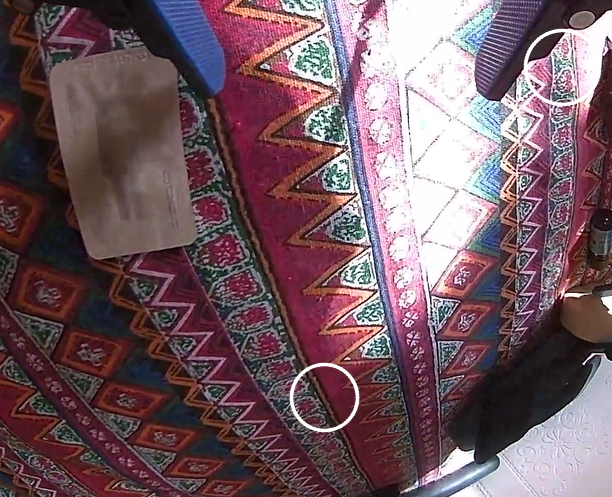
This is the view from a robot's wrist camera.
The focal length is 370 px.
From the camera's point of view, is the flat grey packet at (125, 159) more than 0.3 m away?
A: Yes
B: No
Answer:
B
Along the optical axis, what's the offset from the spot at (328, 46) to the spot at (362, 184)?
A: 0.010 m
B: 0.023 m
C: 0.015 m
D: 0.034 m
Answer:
D
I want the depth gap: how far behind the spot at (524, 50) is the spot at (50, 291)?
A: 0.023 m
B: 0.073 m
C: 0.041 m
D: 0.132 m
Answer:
B
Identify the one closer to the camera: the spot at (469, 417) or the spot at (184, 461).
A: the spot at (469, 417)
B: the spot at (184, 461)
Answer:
B
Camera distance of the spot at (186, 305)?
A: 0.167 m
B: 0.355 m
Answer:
A
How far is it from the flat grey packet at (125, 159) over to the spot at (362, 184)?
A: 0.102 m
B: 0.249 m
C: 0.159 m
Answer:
A
